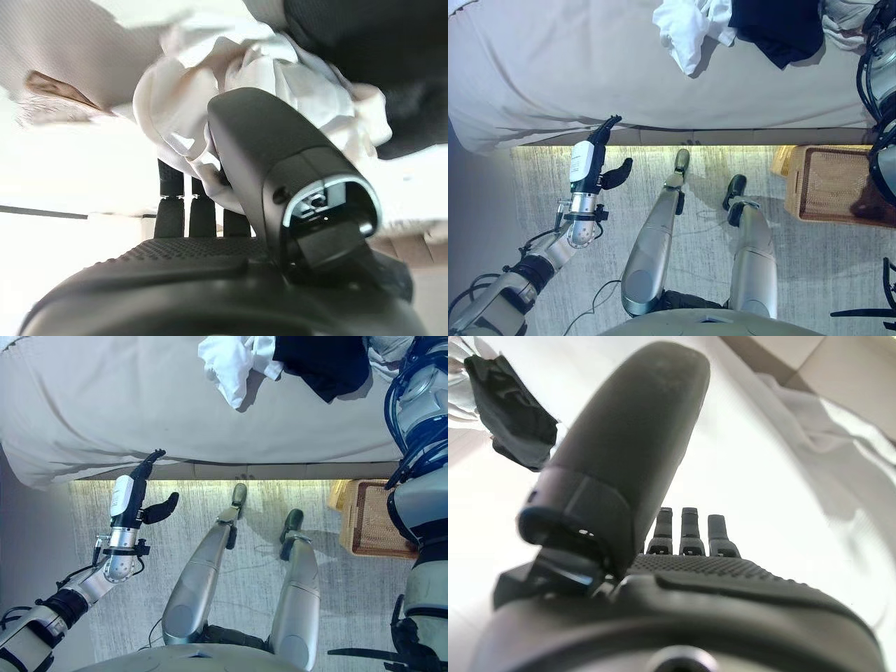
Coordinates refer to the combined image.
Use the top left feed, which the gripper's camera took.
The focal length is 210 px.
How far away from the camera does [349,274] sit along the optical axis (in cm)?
5.1

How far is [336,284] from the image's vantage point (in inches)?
1.99

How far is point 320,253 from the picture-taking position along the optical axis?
0.052 m

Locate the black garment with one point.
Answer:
[378, 48]

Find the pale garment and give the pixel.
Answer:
(280, 78)
